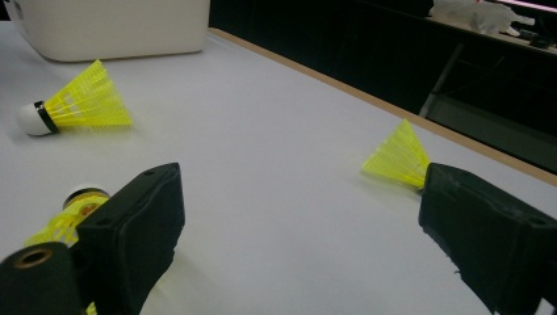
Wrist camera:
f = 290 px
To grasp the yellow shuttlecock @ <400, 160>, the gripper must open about 0.049 m.
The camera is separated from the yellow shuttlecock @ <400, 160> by 0.275 m.
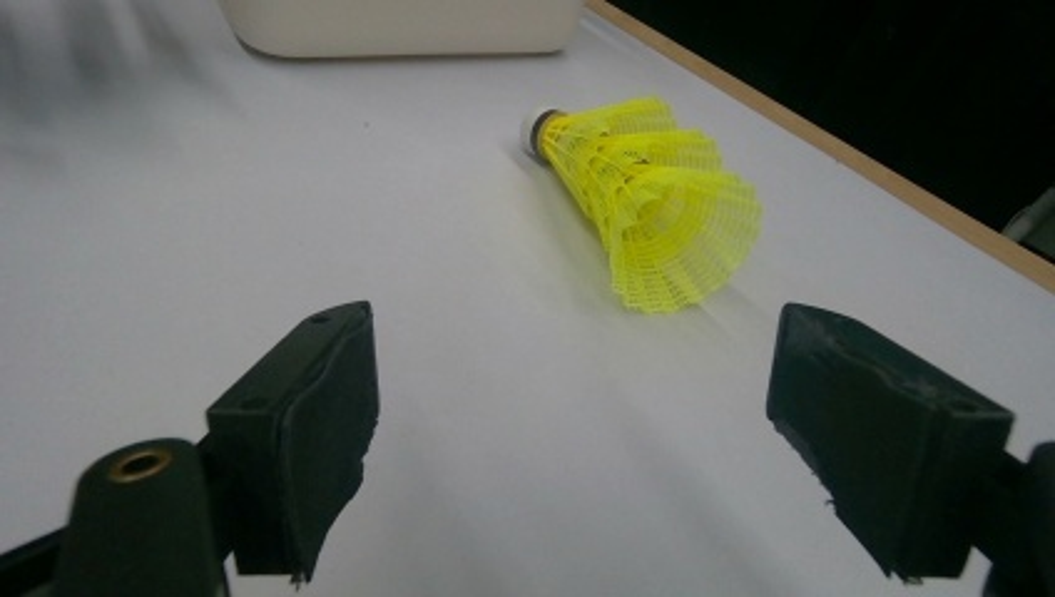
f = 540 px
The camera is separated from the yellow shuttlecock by 0.237 m.
